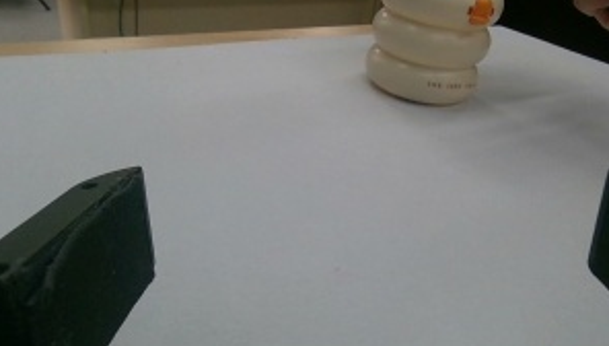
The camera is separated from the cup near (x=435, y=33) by 35.2 cm.
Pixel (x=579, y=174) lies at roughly 31.2 cm from the camera.
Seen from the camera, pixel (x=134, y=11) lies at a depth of 149.9 cm.
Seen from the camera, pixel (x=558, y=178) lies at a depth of 30.4 cm.
